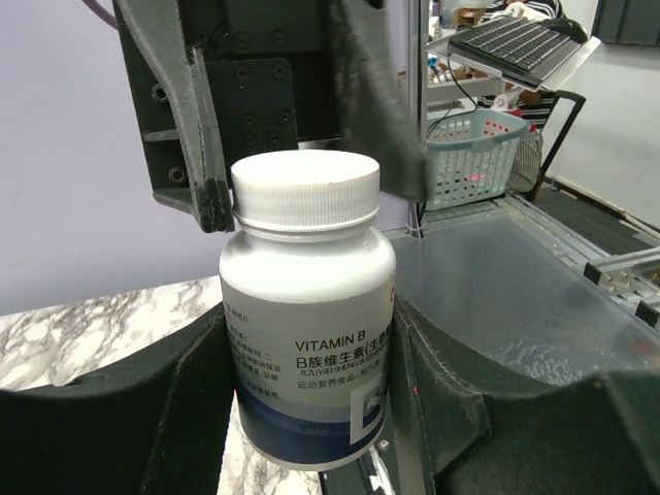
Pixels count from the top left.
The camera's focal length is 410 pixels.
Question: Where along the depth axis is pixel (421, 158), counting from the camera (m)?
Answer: approximately 0.104 m

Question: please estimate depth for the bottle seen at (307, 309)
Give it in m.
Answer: approximately 0.095 m

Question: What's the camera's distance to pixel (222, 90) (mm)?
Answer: approximately 154 mm

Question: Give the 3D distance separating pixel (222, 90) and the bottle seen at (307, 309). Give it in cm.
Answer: approximately 10.3 cm

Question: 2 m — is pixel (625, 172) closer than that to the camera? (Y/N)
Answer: N

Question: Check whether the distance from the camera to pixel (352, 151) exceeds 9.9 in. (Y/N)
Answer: N

